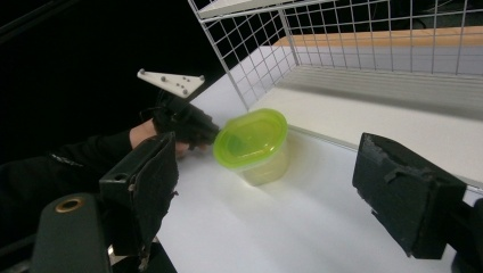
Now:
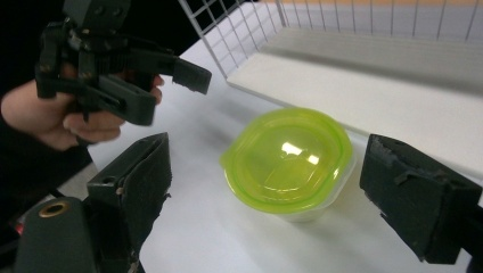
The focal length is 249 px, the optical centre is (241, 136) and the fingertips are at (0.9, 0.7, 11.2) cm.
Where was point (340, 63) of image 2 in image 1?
[349, 95]
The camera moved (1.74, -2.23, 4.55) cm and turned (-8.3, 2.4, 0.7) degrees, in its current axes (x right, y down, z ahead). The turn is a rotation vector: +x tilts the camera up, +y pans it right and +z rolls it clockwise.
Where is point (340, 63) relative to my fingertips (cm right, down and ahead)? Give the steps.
Match in image 1: (349, 95)
Lens distortion: small
Without the rotation = (349, 95) rotated by (8.3, -2.4, -0.7) degrees = (340, 57)
Disparity in y = 57 - 63 = -6 px, too small to triangulate
Depth ≈ 32.5 cm
Right of the camera = (x - centre x) × depth / focal length = (340 - 241) × 32.5 / 249 = 12.9 cm
Down from the camera = (y - centre y) × depth / focal length = (63 - 136) × 32.5 / 249 = -9.5 cm
From the fingertips = (right, down, depth) - fingertips = (12.9, -9.5, 32.5) - (0.9, 0.7, 11.2) = (12.0, -10.2, 21.3) cm
Is that point where the fingertips would close? no
